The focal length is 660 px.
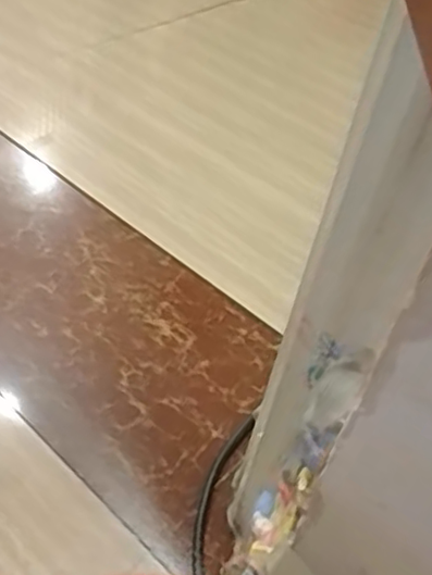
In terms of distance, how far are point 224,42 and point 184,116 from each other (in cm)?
31.8

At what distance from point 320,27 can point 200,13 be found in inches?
11.96

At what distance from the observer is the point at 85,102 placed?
1114 millimetres

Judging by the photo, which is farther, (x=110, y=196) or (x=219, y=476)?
(x=110, y=196)

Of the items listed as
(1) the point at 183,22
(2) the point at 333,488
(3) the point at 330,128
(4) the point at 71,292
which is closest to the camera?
(2) the point at 333,488

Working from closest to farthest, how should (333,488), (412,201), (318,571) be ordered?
(412,201), (333,488), (318,571)

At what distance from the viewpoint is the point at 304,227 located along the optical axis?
93.8 cm

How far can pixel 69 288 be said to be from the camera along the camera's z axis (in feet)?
2.643

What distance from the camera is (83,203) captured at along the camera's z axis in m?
0.920

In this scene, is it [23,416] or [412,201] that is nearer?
[412,201]

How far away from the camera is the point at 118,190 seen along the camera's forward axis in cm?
94.8

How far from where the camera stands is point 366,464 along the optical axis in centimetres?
35.9

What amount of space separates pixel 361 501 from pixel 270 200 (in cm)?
65.9

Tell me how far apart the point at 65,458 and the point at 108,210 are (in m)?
0.381

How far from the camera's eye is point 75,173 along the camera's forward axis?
3.163ft

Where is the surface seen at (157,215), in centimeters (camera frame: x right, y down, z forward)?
(-8.4, -10.3, 92.6)

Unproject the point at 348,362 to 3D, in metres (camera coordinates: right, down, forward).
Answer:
(0.076, 0.042, 0.389)

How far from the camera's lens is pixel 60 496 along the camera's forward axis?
626mm

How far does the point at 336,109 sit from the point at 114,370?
0.745m

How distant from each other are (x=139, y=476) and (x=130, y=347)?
157 mm

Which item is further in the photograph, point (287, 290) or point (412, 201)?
point (287, 290)

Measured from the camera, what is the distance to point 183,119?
1.126m

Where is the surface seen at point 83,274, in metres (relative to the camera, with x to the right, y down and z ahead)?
(-0.168, -0.017, 0.824)
